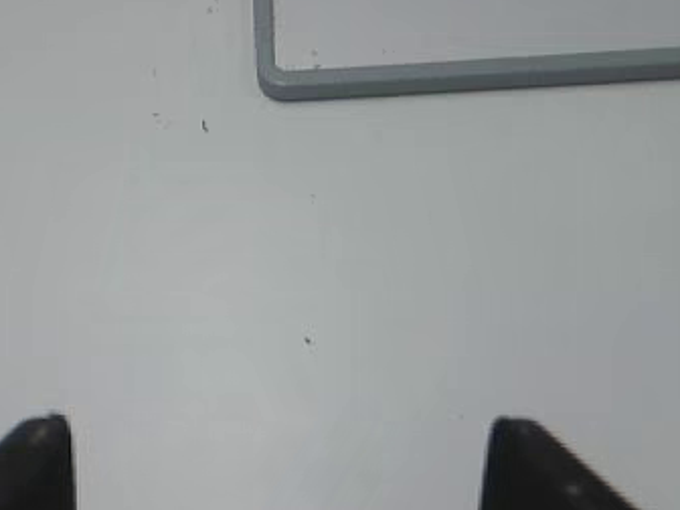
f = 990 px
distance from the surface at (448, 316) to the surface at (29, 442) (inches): 10.5
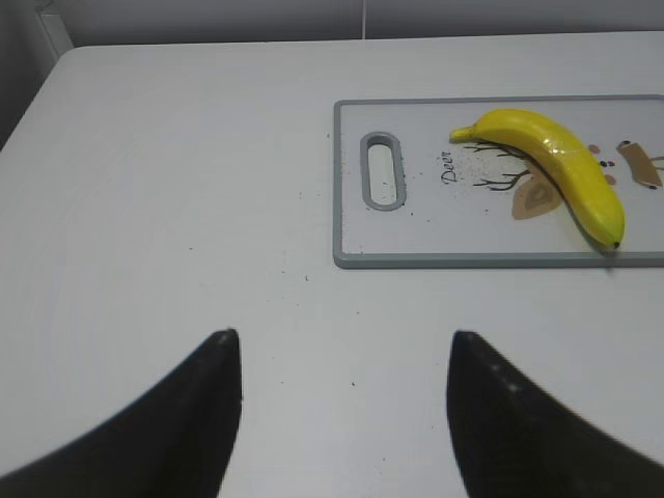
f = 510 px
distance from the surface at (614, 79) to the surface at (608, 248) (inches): 10.4
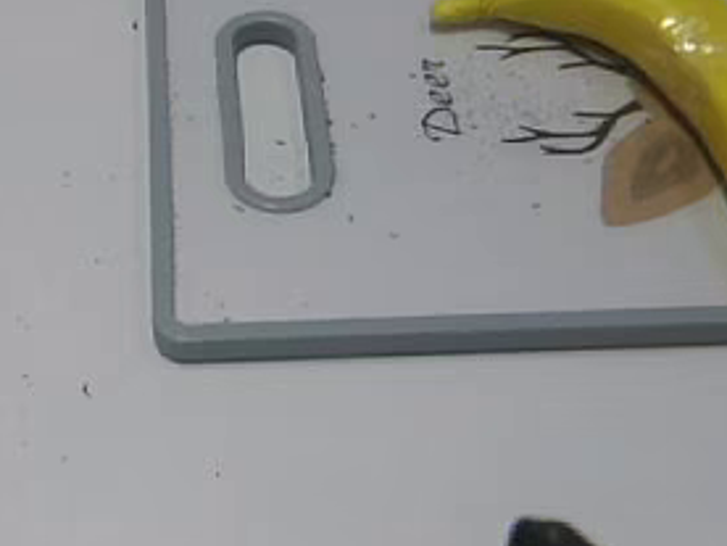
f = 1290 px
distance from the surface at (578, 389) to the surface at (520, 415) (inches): 0.9
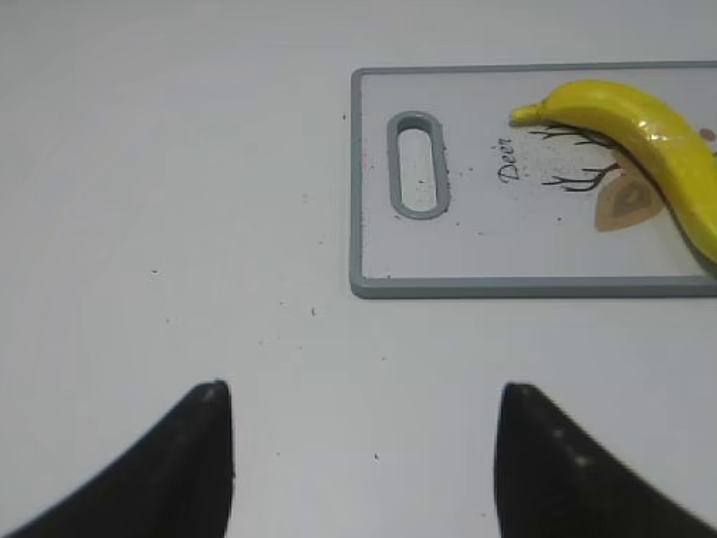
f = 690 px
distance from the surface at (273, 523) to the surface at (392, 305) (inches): 5.6
